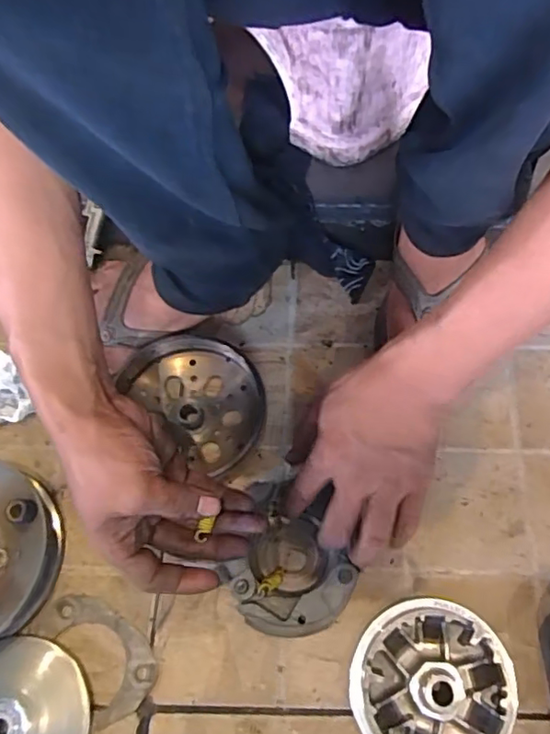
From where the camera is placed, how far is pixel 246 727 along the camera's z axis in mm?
423

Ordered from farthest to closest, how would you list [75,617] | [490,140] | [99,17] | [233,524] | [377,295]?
[377,295], [75,617], [233,524], [490,140], [99,17]

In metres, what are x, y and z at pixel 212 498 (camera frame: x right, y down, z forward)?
(-0.041, 0.090, 0.388)

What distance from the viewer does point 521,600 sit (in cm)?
43.9

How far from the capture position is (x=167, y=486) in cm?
36.7

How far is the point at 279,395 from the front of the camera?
1.734ft

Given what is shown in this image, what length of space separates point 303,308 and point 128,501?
0.919 ft

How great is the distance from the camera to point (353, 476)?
1.282 ft

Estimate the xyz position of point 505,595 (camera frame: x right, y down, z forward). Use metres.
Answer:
(0.185, 0.182, 0.438)

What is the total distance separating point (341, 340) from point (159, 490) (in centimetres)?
24.9

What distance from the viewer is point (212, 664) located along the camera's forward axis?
437mm

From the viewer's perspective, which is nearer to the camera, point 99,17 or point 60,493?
point 99,17

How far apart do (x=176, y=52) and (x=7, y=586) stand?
403mm

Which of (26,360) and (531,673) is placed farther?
(531,673)

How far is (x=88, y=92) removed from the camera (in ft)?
0.714

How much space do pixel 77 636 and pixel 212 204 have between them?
0.349 m

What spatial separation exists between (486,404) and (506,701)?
23.7 cm

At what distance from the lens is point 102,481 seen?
0.350 meters

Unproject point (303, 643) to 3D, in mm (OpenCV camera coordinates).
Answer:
(23, 215, 436)

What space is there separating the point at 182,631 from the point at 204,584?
3.60 inches

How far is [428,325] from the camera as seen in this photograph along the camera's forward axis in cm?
36.1

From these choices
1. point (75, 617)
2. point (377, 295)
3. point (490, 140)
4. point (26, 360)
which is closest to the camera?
point (490, 140)

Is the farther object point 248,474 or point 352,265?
point 352,265
